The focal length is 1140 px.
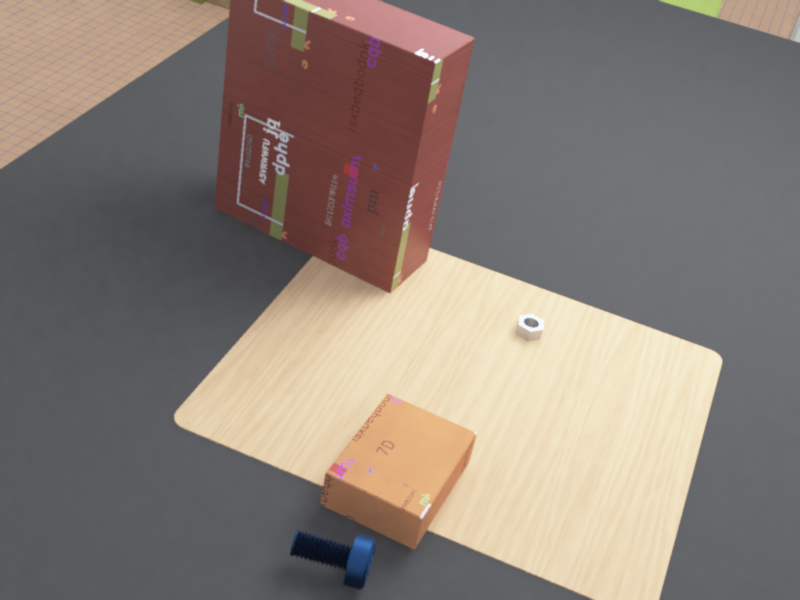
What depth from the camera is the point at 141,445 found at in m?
0.724

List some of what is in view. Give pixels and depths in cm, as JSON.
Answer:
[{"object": "nut", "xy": [529, 327], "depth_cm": 87.0}]

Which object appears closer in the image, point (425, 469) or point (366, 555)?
point (366, 555)

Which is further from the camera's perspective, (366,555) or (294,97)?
(294,97)

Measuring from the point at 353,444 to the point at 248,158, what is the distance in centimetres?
29.1

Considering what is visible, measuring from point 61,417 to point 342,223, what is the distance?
26.6cm

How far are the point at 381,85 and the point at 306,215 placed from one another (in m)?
0.140

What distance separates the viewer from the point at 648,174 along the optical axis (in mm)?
1117

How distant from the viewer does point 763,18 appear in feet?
12.510

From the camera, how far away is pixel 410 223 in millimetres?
864

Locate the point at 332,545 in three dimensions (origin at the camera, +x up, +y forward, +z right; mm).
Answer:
(-141, 657, -39)

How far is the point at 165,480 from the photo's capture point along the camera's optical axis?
704 mm

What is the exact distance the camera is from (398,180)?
836 mm

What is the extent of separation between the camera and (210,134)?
1.043 metres

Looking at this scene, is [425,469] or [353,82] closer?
[425,469]

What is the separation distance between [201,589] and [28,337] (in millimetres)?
245

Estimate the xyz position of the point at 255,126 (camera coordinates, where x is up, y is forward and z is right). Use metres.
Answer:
(0.134, 0.882, -0.112)

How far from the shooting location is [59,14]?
9.825 feet
